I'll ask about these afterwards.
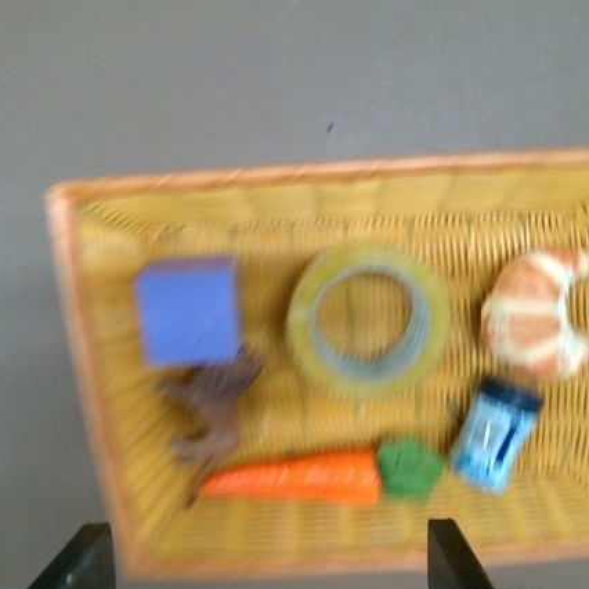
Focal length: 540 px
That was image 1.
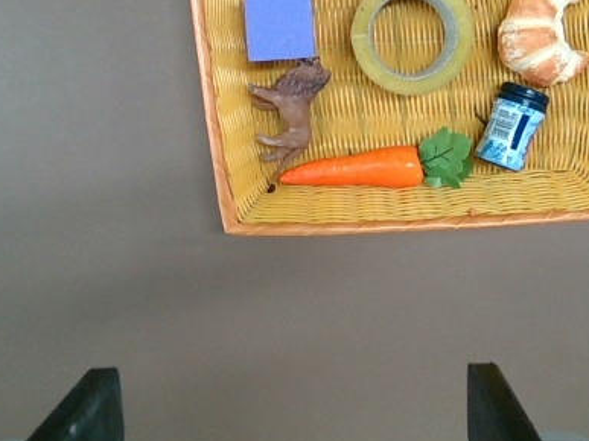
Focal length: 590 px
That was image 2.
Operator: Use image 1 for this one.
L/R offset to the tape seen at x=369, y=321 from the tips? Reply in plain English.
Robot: Something like 6.1 centimetres to the right.
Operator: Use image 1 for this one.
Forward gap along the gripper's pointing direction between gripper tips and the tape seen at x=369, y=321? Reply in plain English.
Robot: Roughly 25.4 centimetres ahead of the tips.
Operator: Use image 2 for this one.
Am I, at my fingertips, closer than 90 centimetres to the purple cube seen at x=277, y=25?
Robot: Yes
